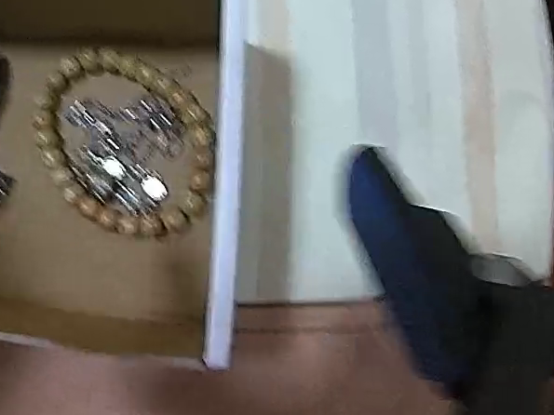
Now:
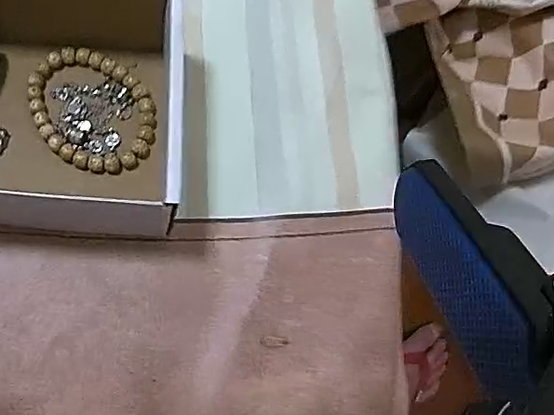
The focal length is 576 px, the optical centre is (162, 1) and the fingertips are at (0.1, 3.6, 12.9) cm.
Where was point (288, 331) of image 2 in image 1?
out of view
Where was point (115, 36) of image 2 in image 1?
[157, 29]
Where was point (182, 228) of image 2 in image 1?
[248, 315]
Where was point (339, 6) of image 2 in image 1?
out of view
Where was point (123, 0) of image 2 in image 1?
out of view
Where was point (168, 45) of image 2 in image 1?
[223, 59]
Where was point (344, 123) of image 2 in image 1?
[489, 147]
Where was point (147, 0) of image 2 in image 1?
out of view
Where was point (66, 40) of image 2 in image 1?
[90, 35]
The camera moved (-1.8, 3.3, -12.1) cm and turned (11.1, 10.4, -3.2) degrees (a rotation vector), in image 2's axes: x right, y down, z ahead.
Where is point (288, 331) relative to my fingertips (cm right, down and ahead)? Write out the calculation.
In image 1: out of view, so can't triangulate
Estimated depth ~ 25.4 cm
Right of the camera ~ 6.4 cm
Down from the camera ~ 16.9 cm
From the fingertips = (right, down, depth) - fingertips = (6.4, 16.9, 25.4) - (0.1, 3.6, 12.9) = (6.3, 13.3, 12.5) cm
If I closed now, would that point be between the fingertips? no
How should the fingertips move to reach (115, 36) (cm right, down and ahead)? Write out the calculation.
In image 1: (157, 29)
Lens distortion: small
Without the rotation = (157, 29) rotated by (-11.1, -10.4, 3.2) degrees = (44, 142)
Disparity in y = 142 - 36 = 106 px
Pixels from centre = 142 - 1 = 141 px
Depth = (focal length * move down - pixels from centre * move ahead) / disparity = (576 * 3.3 - 141 * (-12.1)) / 106 = (1900.8 - (-1706.1)) / 106 = 3606.9 / 106 = 34.0 cm
Right of the camera = (x - centre x) * depth / focal length = (115 - 162) * 34.0 / 576 = -2.8 cm
Down from the camera = (y - centre y) * depth / focal length = (36 - 1) * 34.0 / 576 = 2.1 cm
From the fingertips = (right, down, depth) - fingertips = (-2.8, 2.1, 34.0) - (0.1, 3.6, 12.9) = (-2.9, -1.5, 21.1) cm
If I closed now, would that point be between the fingertips? no
